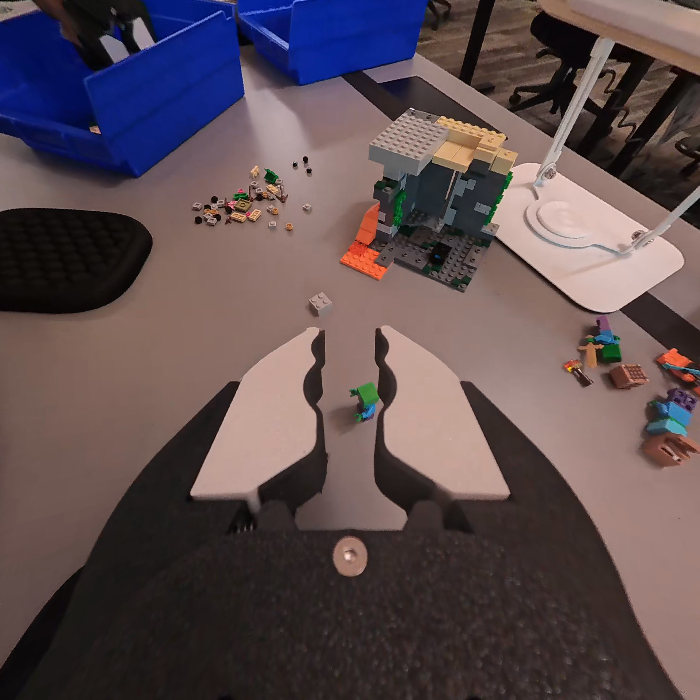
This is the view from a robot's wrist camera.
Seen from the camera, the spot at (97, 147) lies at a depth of 33.6 cm.
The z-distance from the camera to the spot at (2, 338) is 25.9 cm.
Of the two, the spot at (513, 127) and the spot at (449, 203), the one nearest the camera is the spot at (449, 203).
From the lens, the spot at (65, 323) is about 26.9 cm away.
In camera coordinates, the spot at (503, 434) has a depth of 7.6 cm.
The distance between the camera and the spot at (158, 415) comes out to 22.9 cm.
